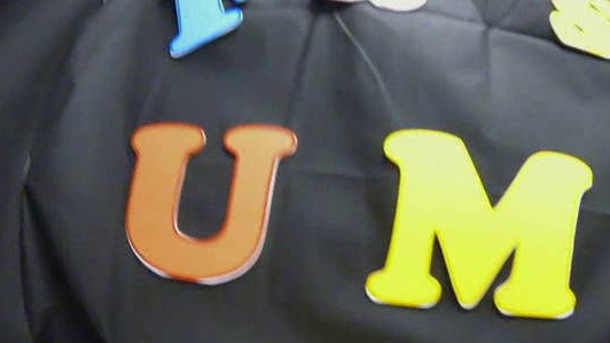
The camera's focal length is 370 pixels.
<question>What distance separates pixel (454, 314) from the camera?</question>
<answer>47.9 centimeters</answer>
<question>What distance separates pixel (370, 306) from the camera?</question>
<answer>50.7 centimeters</answer>
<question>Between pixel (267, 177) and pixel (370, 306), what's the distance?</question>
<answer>28.6 centimeters</answer>
